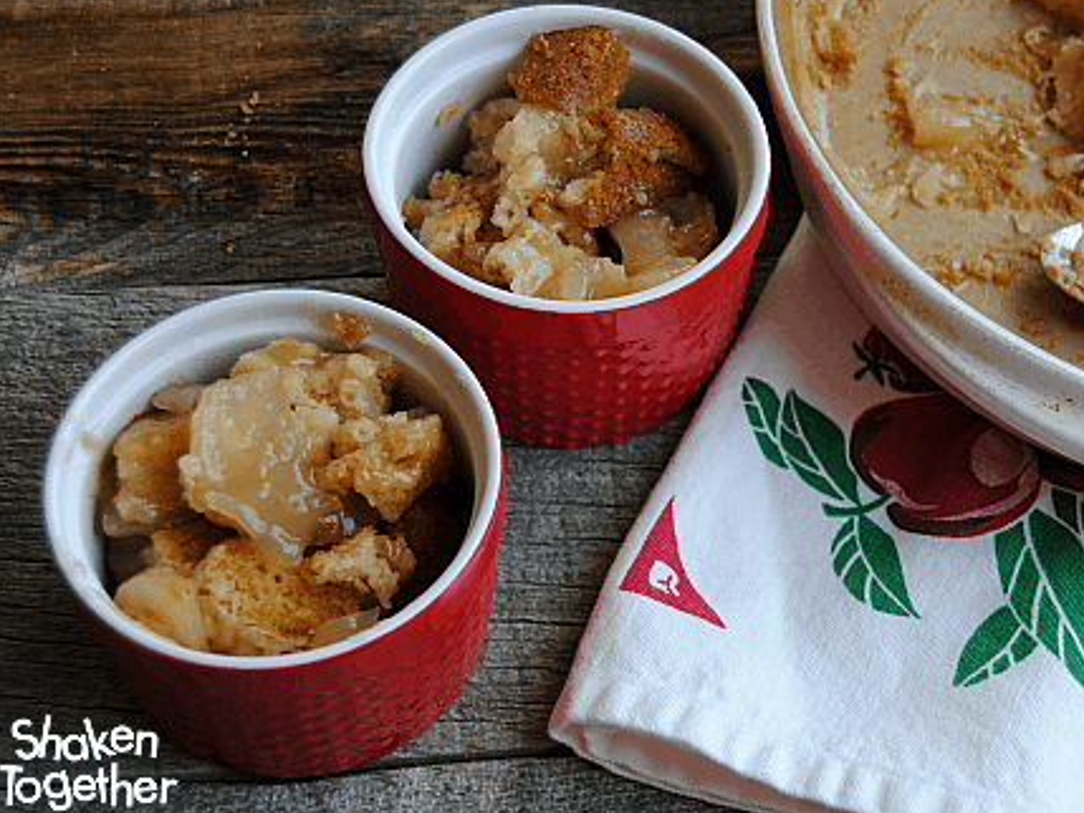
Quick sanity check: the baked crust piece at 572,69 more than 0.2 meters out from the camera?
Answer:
yes
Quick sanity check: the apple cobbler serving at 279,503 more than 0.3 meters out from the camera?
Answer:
yes
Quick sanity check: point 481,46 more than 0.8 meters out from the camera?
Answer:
no
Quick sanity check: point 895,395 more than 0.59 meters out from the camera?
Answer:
no
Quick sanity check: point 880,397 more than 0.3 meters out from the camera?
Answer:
yes
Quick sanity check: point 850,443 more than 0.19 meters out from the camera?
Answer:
yes
